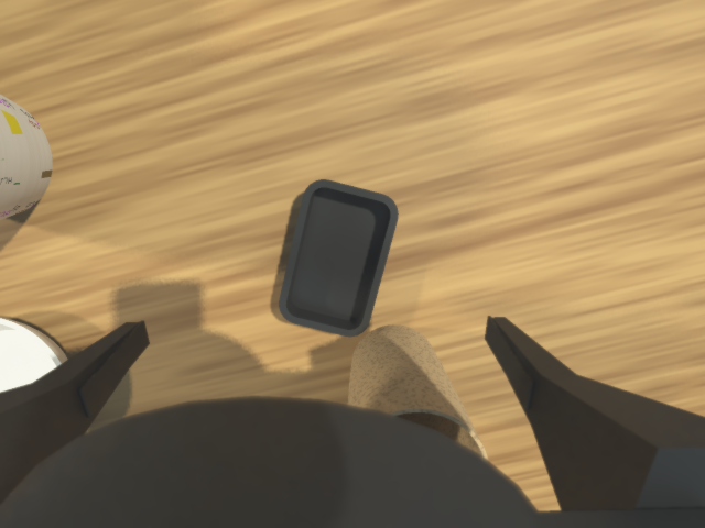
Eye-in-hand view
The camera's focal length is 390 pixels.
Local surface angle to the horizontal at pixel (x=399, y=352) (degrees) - 89°
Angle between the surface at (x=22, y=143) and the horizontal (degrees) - 78°
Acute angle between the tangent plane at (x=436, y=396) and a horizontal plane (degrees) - 90°
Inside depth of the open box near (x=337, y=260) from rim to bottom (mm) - 15 mm
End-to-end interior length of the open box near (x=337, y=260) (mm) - 66 mm
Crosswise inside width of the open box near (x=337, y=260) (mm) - 40 mm
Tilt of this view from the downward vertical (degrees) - 10°
